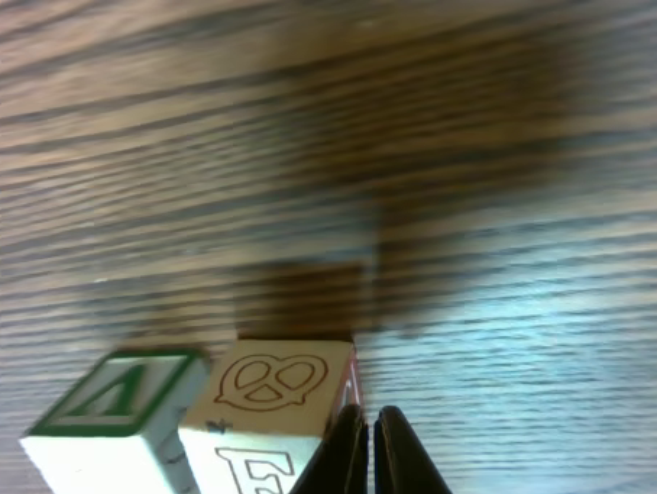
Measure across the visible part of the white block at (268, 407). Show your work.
Real size ≈ 4.0 cm
Endpoints: (203, 491), (320, 342)
Size in pixels = √((320 − 203)² + (491 − 342)²) = 189 px
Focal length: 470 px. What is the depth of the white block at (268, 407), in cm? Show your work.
Distance from the camera = focal length × real size ÷ size in pixels = 470 × 4.0 ÷ 189 = 9.9 cm
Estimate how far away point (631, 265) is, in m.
0.092
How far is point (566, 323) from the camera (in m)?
0.101
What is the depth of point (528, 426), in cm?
11.5
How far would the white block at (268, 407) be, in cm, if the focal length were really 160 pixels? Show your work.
Distance from the camera = focal length × real size ÷ size in pixels = 160 × 4.0 ÷ 189 = 3.4 cm
